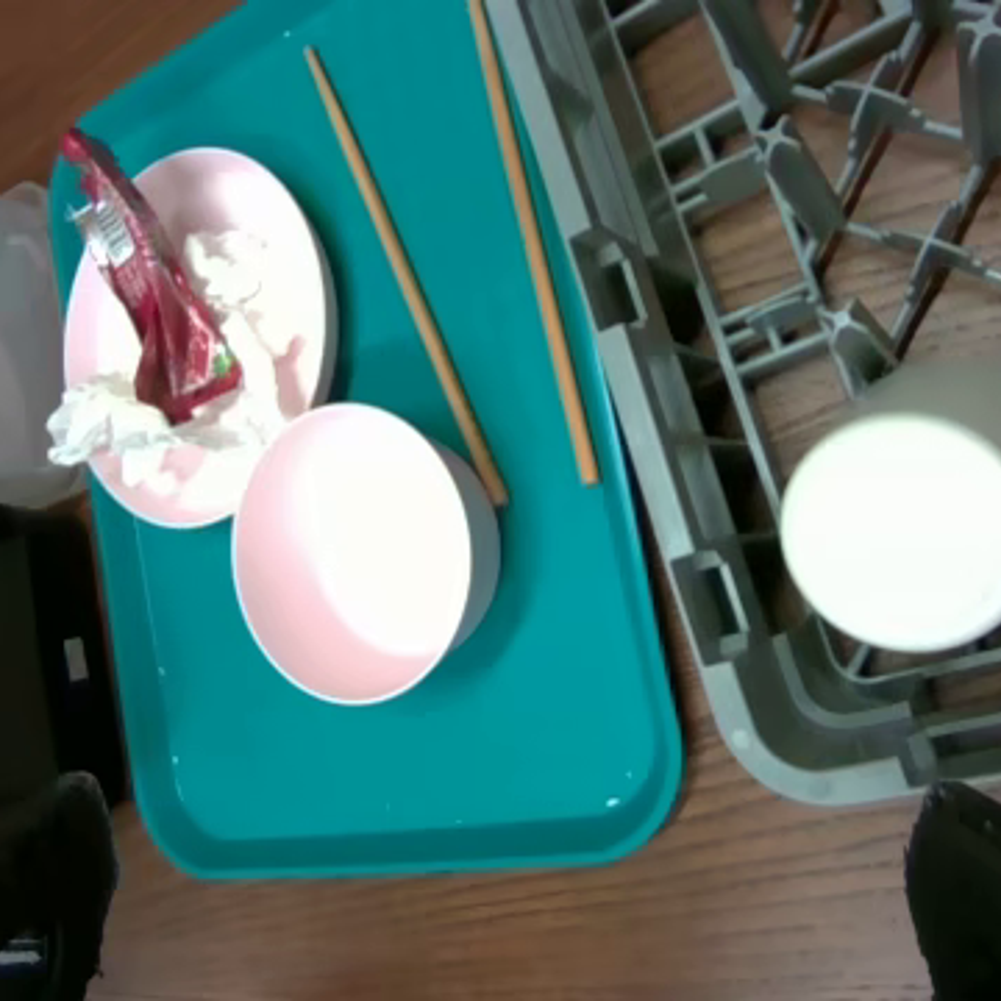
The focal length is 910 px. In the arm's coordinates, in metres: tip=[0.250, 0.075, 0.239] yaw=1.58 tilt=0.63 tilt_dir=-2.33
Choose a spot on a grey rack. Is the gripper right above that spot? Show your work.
Grey rack: at (843, 735)
Spot straight below the gripper: (844, 594)
Offset right in the picture: about 0.010 m
Offset up in the picture: about -0.031 m
Picture right, in the arm's axes = (cos(yaw), sin(yaw)) = (cos(1.58), sin(1.58)) = (-0.009, 1.000)
Picture up, in the arm's axes = (-sin(yaw), cos(yaw)) = (-1.000, -0.009)
Move = offset right * picture right + offset up * picture up = 0.010 * (-0.009, 1.000) + (-0.031) * (-1.000, -0.009) = (0.031, 0.010) m
Goal = tip + move = (0.250, 0.075) + (0.031, 0.010) = (0.281, 0.085) m
Distance to move = sqrt(0.031^2 + 0.010^2) = 0.033 m
Lined up (within 0.02 m)? 0.033 >= 0.02, so no
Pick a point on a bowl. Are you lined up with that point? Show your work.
Bowl: at (368, 540)
Spot straight below the gripper: (844, 594)
Offset right in the picture: about -0.202 m
Offset up in the picture: about 0.013 m
Picture right, in the arm's axes = (cos(yaw), sin(yaw)) = (cos(1.58), sin(1.58)) = (-0.009, 1.000)
Picture up, in the arm's axes = (-sin(yaw), cos(yaw)) = (-1.000, -0.009)
Move = offset right * picture right + offset up * picture up = -0.202 * (-0.009, 1.000) + 0.013 * (-1.000, -0.009) = (-0.011, -0.202) m
Goal = tip + move = (0.250, 0.075) + (-0.011, -0.202) = (0.239, -0.127) m
Distance to move = sqrt((-0.011)^2 + (-0.202)^2) = 0.202 m
Lined up (within 0.02 m)? 0.202 >= 0.02, so no
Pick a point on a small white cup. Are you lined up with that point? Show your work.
Small white cup: at (943, 496)
Spot straight below the gripper: (844, 594)
Offset right in the picture: about 0.035 m
Offset up in the picture: about 0.035 m
Picture right, in the arm's axes = (cos(yaw), sin(yaw)) = (cos(1.58), sin(1.58)) = (-0.009, 1.000)
Picture up, in the arm's axes = (-sin(yaw), cos(yaw)) = (-1.000, -0.009)
Move = offset right * picture right + offset up * picture up = 0.035 * (-0.009, 1.000) + 0.035 * (-1.000, -0.009) = (-0.035, 0.035) m
Goal = tip + move = (0.250, 0.075) + (-0.035, 0.035) = (0.215, 0.110) m
Distance to move = sqrt((-0.035)^2 + 0.035^2) = 0.049 m
Lined up (within 0.02 m)? 0.049 >= 0.02, so no
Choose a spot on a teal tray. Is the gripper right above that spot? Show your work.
Teal tray: at (504, 768)
Spot straight below the gripper: (844, 594)
Offset right in the picture: about -0.138 m
Offset up in the picture: about -0.083 m
Picture right, in the arm's axes = (cos(yaw), sin(yaw)) = (cos(1.58), sin(1.58)) = (-0.009, 1.000)
Picture up, in the arm's axes = (-sin(yaw), cos(yaw)) = (-1.000, -0.009)
Move = offset right * picture right + offset up * picture up = -0.138 * (-0.009, 1.000) + (-0.083) * (-1.000, -0.009) = (0.084, -0.137) m
Goal = tip + move = (0.250, 0.075) + (0.084, -0.137) = (0.334, -0.062) m
Distance to move = sqrt(0.084^2 + (-0.137)^2) = 0.161 m
Lined up (within 0.02 m)? 0.161 >= 0.02, so no
